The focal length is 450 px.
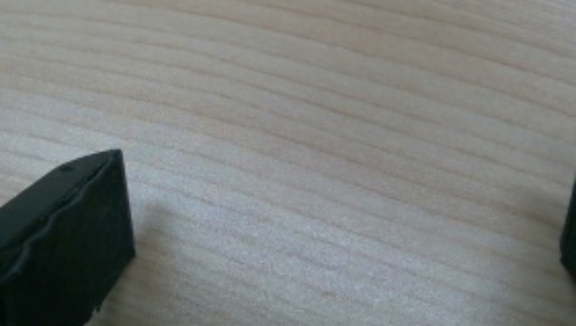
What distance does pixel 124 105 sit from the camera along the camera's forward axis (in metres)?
0.11

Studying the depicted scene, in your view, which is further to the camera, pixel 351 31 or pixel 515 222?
pixel 351 31

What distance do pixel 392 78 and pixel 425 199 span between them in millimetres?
32

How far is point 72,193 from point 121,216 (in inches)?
0.52

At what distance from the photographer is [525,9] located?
118 millimetres

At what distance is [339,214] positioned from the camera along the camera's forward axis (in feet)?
0.32

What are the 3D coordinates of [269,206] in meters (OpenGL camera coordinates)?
(-0.004, -0.009, -0.099)

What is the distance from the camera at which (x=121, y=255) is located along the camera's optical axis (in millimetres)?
89

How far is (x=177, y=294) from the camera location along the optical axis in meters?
0.09

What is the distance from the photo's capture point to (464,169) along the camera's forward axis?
10.1 centimetres

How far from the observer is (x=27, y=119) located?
4.36 inches

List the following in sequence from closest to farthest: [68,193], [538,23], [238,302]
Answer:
1. [68,193]
2. [238,302]
3. [538,23]

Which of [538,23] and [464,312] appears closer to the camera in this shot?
[464,312]

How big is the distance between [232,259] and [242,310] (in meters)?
0.01

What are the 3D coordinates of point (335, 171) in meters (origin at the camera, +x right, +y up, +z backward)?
(0.011, -0.002, -0.102)

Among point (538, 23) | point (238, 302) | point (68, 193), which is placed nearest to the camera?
point (68, 193)

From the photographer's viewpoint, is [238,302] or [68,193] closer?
[68,193]

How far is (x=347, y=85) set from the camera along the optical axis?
11.1cm

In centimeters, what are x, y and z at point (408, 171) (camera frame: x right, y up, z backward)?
(2.8, -0.2, -10.1)

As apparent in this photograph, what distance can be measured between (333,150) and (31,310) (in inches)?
2.59

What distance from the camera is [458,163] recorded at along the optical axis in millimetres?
101

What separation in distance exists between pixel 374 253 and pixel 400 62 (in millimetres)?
50

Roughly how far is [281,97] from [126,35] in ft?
0.15
